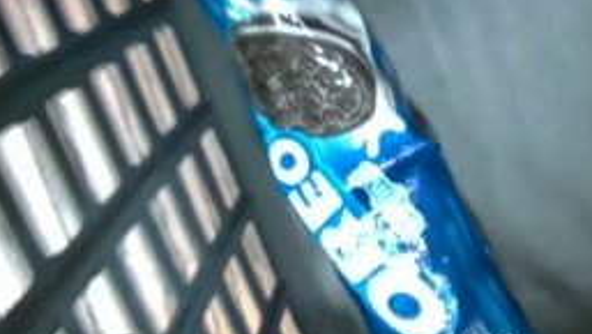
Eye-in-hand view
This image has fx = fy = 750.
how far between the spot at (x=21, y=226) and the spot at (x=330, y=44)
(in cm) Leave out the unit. 10.3
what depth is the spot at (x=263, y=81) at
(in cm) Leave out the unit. 22.6
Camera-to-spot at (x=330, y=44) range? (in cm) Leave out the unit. 21.9
